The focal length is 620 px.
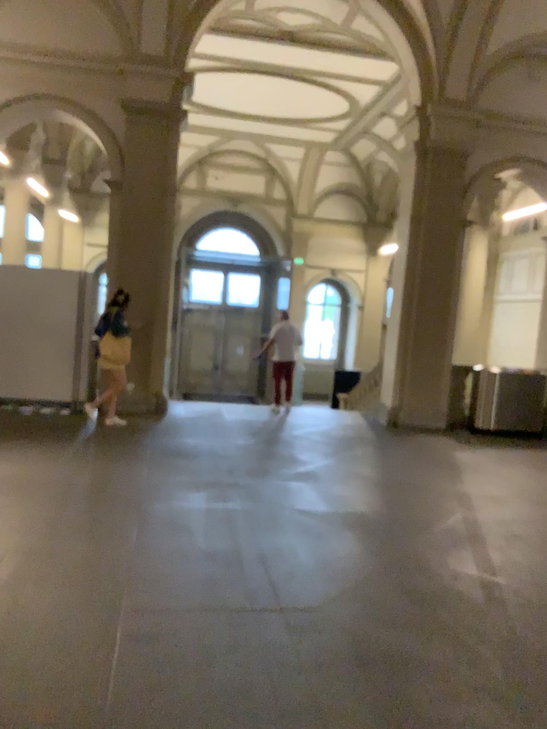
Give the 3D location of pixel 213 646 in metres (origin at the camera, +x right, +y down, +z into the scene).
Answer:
(-0.28, 1.29, 2.81)

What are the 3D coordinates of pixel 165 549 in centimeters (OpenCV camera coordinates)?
(-68, 117, 386)

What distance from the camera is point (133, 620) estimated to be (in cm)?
297

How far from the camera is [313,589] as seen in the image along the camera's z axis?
347 centimetres

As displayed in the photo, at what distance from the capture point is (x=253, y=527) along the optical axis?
4.38 meters

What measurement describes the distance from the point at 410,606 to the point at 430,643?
14.7 inches

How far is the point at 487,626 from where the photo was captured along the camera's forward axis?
320 cm

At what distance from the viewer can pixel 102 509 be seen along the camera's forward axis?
4.45 m

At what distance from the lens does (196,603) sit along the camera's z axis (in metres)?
3.19

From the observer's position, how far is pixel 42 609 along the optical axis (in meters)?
3.01

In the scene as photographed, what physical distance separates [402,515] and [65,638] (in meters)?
2.87

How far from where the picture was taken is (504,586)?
146 inches

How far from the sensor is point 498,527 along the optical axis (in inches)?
189

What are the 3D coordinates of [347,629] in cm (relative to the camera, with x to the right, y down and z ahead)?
(36, 132, 305)
